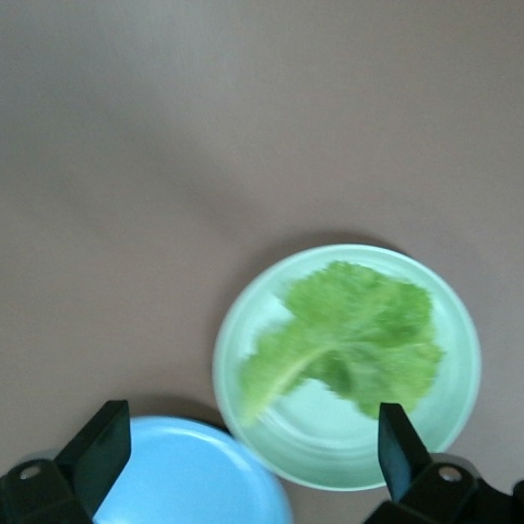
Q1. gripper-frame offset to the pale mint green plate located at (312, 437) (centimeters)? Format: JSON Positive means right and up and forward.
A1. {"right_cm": 3.7, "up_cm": -9.6, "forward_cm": 17.9}

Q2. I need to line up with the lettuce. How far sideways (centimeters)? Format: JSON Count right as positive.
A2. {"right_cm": 7.0}

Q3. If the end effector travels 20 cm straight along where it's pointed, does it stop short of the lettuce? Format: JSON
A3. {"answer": false}

